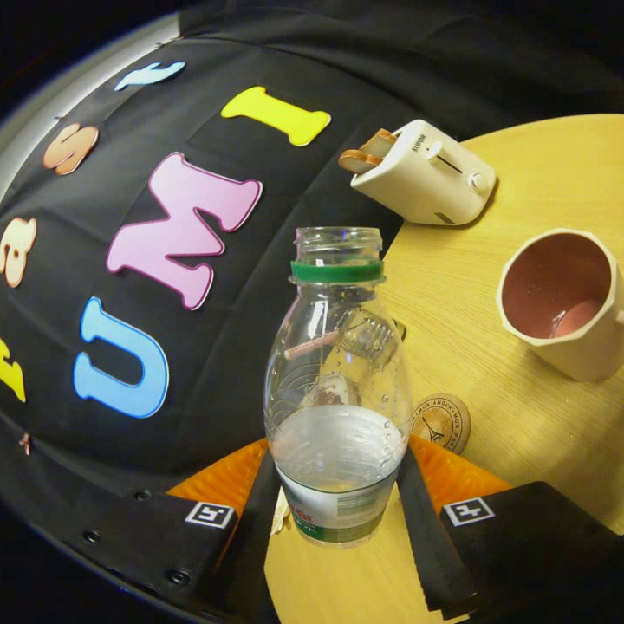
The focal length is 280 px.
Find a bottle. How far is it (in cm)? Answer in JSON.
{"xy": [336, 373], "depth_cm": 8.6}
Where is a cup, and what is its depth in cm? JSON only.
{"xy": [563, 302], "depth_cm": 15.9}
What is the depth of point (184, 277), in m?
0.547
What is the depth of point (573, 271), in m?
0.133
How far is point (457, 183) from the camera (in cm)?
29.9
